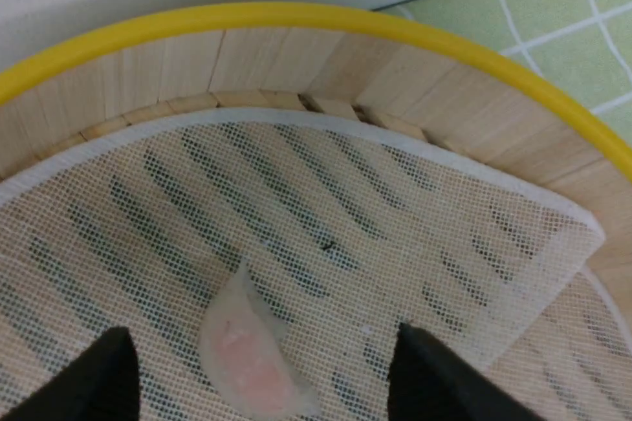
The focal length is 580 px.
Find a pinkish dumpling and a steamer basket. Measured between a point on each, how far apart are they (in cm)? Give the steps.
Pinkish dumpling: at (259, 384), depth ~ 15.7 cm
Steamer basket: at (357, 65), depth ~ 17.0 cm
Gap across the image ~ 9.4 cm
Depth gap = 17.0 - 15.7 = 1.3 cm
Distance = sqrt(gap across the image**2 + depth gap**2) = sqrt(9.4**2 + 1.3**2) = 9.5 cm
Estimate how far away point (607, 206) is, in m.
0.176
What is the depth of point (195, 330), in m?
0.159
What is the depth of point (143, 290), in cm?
15.8
